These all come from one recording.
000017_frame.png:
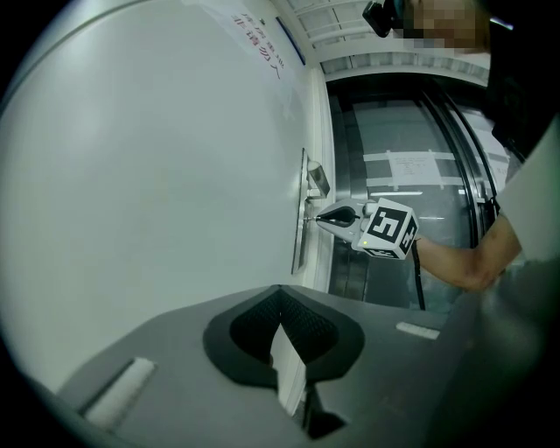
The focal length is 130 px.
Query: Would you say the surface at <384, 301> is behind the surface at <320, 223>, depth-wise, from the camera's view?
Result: Yes
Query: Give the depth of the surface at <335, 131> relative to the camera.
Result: Around 73.9 centimetres
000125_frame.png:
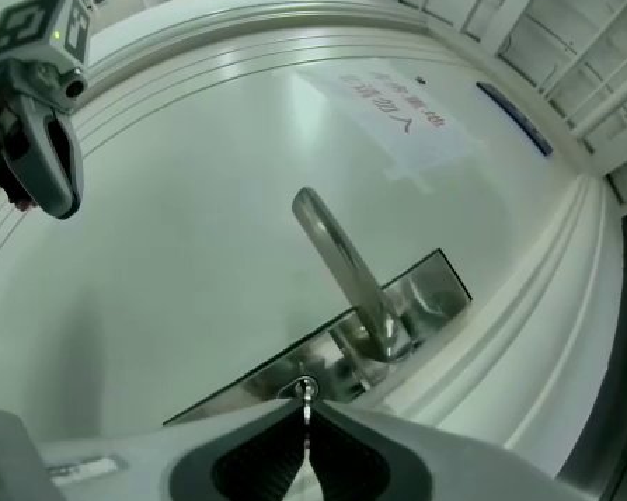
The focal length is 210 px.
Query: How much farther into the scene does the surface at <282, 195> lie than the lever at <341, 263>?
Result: Around 9.5 centimetres
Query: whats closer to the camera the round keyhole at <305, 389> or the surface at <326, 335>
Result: The round keyhole at <305, 389>
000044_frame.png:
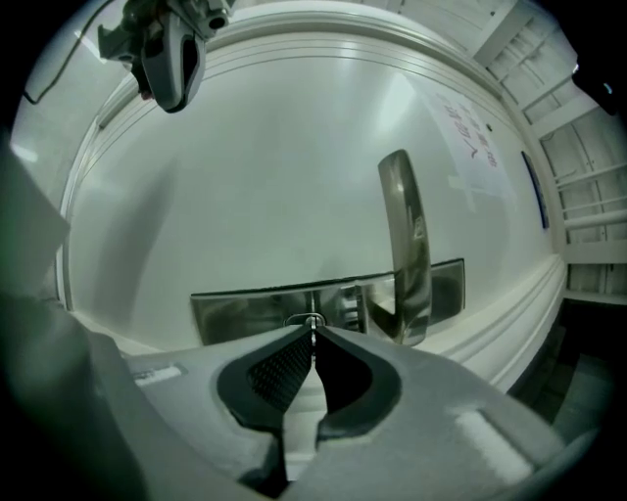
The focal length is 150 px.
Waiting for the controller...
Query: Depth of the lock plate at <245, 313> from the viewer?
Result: Around 12.9 centimetres
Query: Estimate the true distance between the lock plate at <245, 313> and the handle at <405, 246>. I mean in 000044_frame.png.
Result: Around 14.4 centimetres
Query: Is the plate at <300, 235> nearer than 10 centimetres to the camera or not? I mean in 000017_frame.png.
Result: No
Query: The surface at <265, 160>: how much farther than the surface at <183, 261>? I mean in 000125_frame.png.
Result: Around 5.7 centimetres
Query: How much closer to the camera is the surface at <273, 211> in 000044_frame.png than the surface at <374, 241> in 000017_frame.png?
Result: 3.5 centimetres
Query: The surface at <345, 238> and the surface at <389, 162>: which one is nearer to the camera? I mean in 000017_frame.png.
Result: The surface at <345, 238>
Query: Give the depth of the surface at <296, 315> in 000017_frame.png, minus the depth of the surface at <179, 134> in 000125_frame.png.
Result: -18.2 centimetres
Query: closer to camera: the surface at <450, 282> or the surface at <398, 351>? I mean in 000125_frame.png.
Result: The surface at <398, 351>
